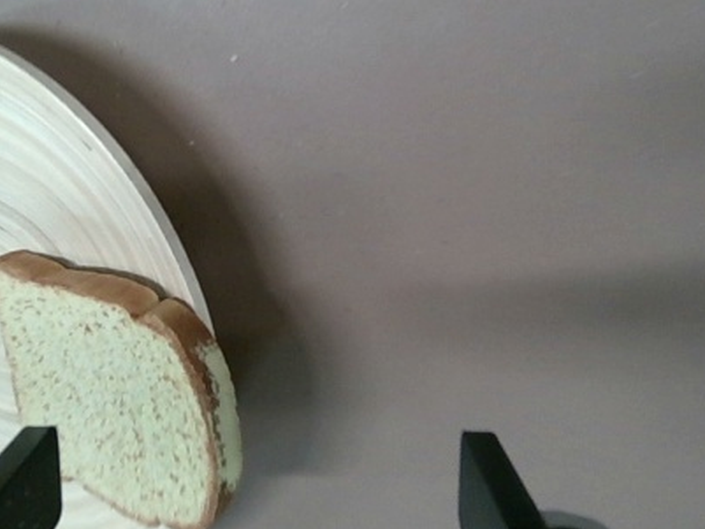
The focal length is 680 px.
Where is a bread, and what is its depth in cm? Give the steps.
Location: (116, 366)
Edge pixels: (94, 272), (157, 524)
Apparent size = sqrt((157 - 94)**2 + (524 - 272)**2) = 260 px
Actual size ~ 11.5 cm
Depth = focal length * actual size / apparent size = 680 * 11.5 / 260 = 30.1 cm
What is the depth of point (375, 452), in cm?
30.7
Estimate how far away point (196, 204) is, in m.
0.31
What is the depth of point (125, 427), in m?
0.29
